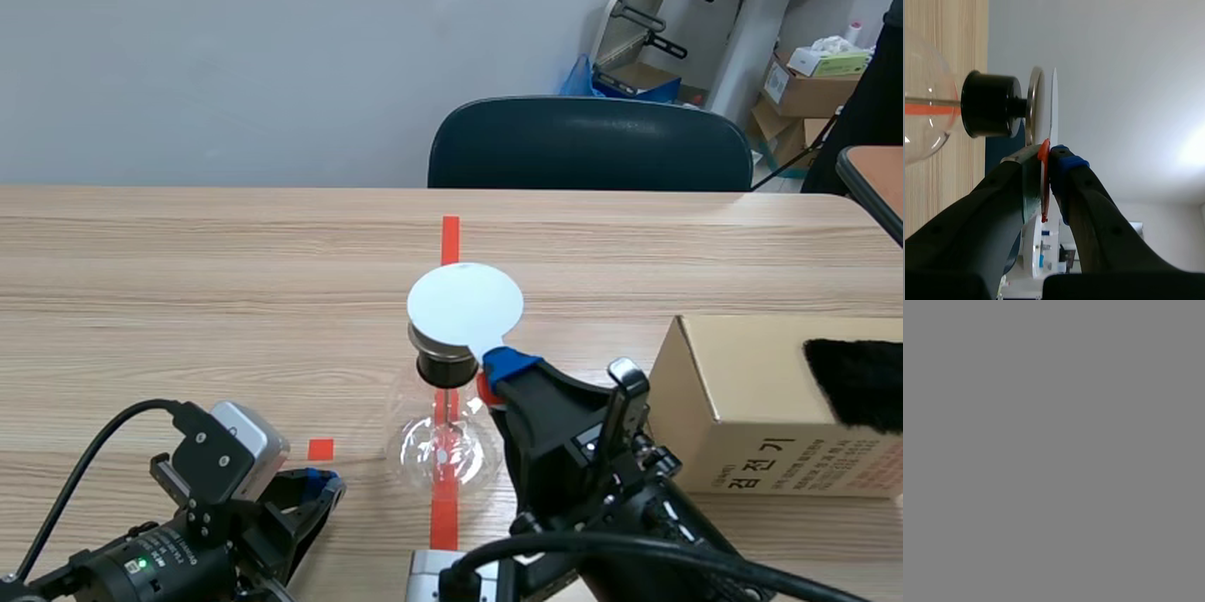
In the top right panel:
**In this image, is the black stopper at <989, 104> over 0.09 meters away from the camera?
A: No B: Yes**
B

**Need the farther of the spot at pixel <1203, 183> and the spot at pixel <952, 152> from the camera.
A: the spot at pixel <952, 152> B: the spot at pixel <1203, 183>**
B

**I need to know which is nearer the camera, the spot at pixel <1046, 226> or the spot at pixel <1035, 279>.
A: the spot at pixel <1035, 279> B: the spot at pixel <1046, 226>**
A

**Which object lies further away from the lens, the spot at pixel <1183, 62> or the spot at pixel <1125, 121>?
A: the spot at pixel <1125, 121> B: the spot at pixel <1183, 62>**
A

